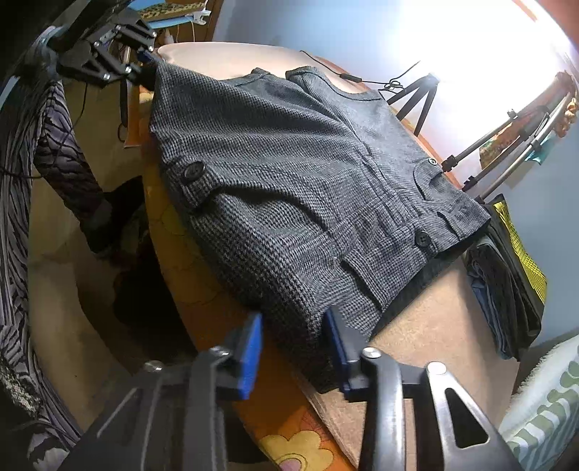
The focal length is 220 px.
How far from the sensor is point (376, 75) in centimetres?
52.1

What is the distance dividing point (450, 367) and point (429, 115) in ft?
1.99

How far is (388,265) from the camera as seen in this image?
0.17m

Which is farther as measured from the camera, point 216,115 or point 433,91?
point 433,91

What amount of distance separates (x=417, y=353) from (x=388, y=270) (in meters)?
0.07

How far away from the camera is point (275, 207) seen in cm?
14.3

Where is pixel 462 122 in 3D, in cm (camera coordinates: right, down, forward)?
(43.5, -32.4, 37.9)

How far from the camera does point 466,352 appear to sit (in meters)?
0.16

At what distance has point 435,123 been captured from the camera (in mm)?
444

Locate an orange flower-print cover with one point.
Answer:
[290, 446]

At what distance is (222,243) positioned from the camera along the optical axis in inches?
4.65

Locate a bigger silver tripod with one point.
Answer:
(514,145)

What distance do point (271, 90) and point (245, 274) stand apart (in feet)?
0.80

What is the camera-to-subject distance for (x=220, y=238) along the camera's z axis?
0.12 metres

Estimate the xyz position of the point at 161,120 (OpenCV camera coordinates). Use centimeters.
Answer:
(-11.4, -11.3, 14.8)

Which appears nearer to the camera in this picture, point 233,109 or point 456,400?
point 456,400

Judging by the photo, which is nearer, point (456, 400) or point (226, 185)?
point (456, 400)

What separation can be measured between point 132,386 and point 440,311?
9.26 inches

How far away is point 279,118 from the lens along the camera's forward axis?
18.7 cm
